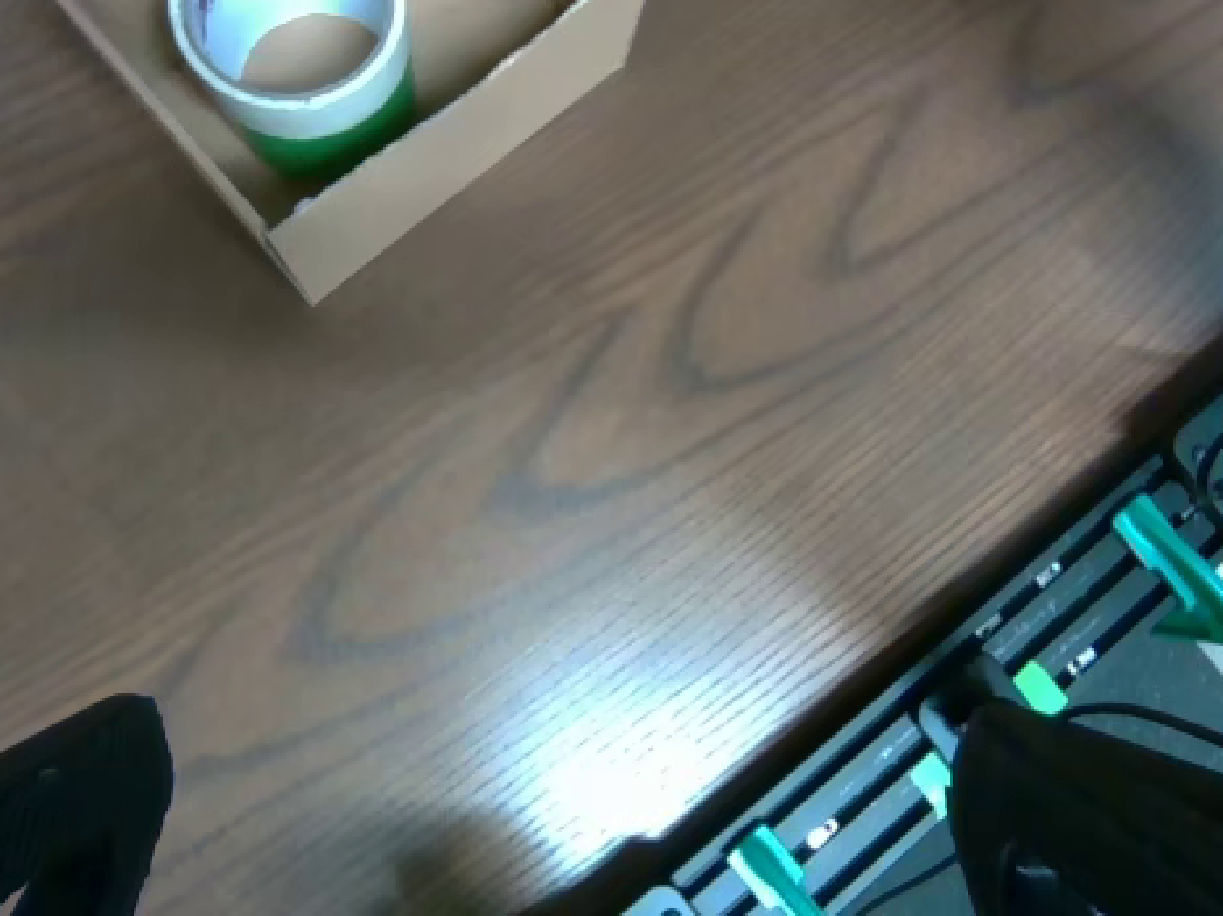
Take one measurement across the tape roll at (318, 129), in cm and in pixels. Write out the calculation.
Physical size ≈ 8.1 cm
Edge pixels: (195, 73), (410, 73)
Size in the image = 410 - 195 = 215 px
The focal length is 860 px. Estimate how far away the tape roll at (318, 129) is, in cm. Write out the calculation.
Distance = focal length × physical size / size in the image = 860 × 8.1 / 215 = 32.4 cm
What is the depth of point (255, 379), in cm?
38.3
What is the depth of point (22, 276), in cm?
37.9
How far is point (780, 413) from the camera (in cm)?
40.2
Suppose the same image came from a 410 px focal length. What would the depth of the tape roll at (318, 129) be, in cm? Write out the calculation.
Distance = focal length × physical size / size in the image = 410 × 8.1 / 215 = 15.4 cm
